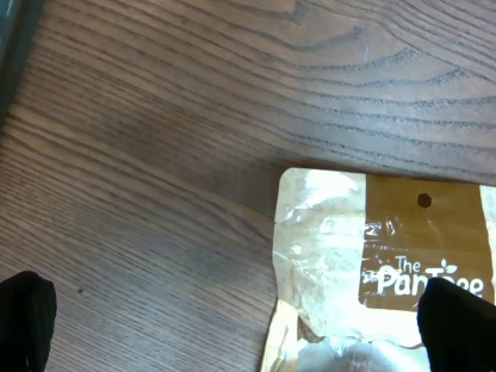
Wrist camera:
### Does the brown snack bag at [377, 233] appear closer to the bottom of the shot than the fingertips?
No.

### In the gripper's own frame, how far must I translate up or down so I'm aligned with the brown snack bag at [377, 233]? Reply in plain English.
Move the gripper 4.3 cm down.

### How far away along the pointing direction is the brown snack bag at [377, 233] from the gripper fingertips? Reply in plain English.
Something like 8.3 cm.

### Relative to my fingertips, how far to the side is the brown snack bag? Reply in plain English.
Close to 7.2 cm right.

